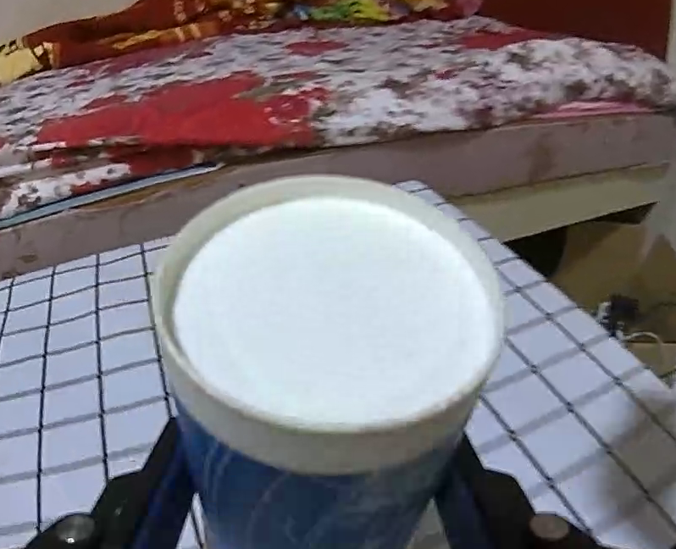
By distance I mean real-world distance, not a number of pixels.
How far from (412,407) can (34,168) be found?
53.7 cm

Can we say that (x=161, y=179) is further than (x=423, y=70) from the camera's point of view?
No

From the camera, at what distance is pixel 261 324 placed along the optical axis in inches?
2.77

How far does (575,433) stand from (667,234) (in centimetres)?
97.5

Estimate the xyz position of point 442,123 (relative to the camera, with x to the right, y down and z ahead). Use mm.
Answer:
(132, -189, 623)

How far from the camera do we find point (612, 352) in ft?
1.075

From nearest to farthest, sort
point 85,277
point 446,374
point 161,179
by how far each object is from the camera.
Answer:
point 446,374, point 85,277, point 161,179

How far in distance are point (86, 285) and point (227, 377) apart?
414 millimetres

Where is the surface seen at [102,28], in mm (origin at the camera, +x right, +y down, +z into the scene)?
(-655, -707, 1244)

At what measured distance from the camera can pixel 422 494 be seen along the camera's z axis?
8.0cm

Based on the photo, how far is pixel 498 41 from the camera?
86.4cm

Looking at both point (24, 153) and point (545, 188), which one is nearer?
point (24, 153)

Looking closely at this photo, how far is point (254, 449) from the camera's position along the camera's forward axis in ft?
0.211

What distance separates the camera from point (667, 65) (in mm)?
795

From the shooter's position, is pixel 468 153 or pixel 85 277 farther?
pixel 468 153

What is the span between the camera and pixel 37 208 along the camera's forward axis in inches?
18.93

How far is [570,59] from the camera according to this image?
0.745m

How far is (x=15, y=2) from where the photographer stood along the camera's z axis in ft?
4.599

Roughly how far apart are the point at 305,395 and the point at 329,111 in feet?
1.831

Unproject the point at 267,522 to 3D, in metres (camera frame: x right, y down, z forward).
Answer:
(-0.011, 0.040, 0.076)

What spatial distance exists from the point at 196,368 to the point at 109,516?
3.7 cm

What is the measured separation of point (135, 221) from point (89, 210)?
0.052m

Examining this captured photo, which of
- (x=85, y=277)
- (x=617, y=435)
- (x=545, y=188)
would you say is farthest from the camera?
(x=545, y=188)
